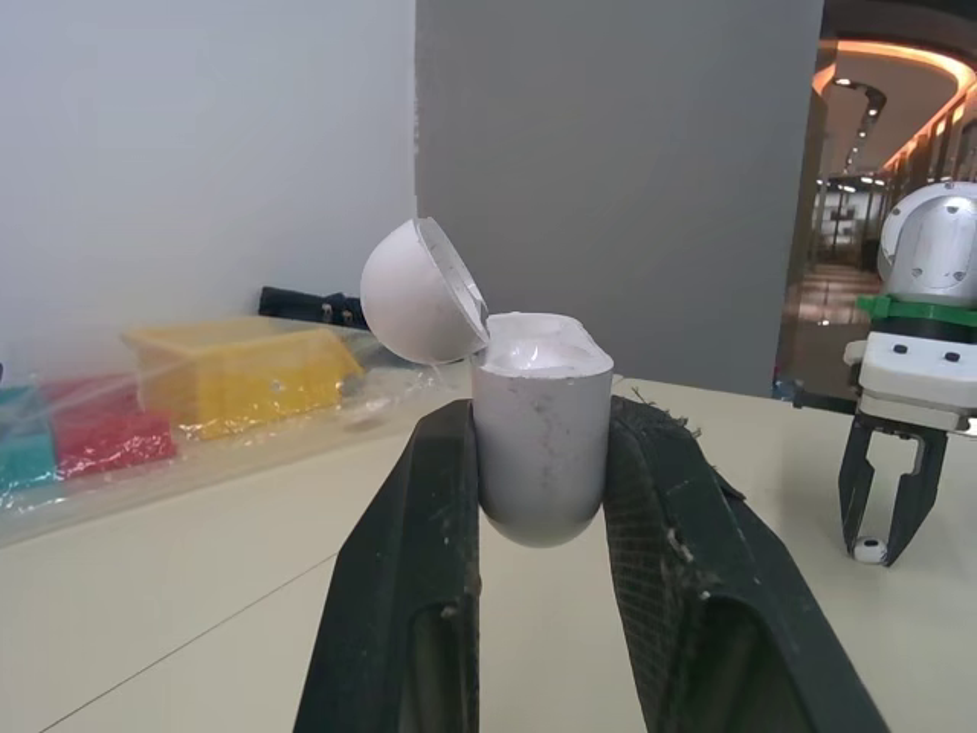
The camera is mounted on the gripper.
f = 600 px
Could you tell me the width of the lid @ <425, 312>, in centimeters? 1.7 centimeters.
